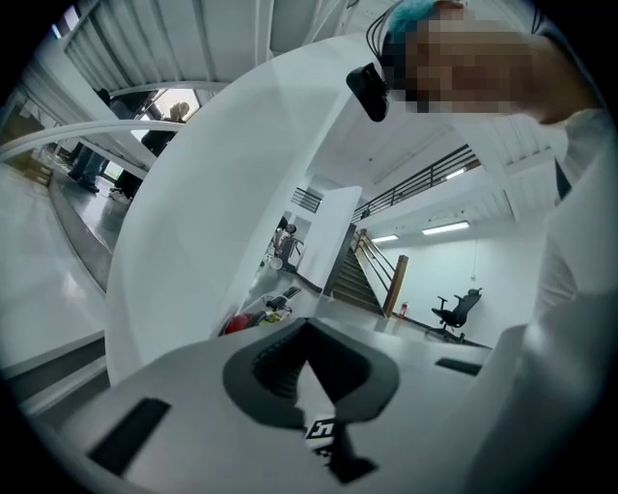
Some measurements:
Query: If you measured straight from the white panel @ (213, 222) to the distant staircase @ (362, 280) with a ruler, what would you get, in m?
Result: Roughly 3.379 m.
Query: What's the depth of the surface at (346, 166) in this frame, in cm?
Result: Roughly 580.0 cm.
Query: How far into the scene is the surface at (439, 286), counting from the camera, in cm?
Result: Roughly 255.3 cm.
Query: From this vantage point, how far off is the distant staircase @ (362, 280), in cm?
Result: Roughly 315.6 cm.
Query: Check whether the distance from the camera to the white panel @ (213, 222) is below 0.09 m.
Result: No.
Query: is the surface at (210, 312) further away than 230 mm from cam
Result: No.
